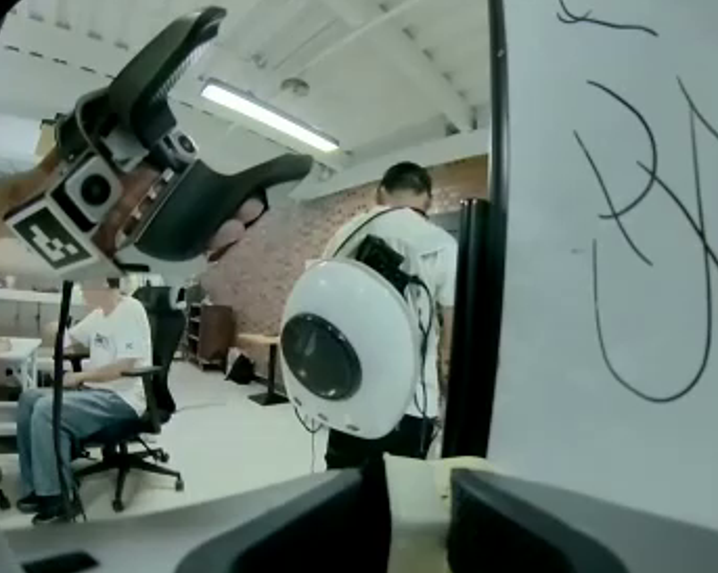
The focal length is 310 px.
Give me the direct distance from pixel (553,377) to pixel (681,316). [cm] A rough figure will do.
They're about 6 centimetres apart.

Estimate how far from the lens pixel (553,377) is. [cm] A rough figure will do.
Roughly 12 centimetres.

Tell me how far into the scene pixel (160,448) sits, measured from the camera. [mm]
The depth is 1976 millimetres.

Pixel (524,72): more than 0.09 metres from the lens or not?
Yes.

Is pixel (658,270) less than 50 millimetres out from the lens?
No.

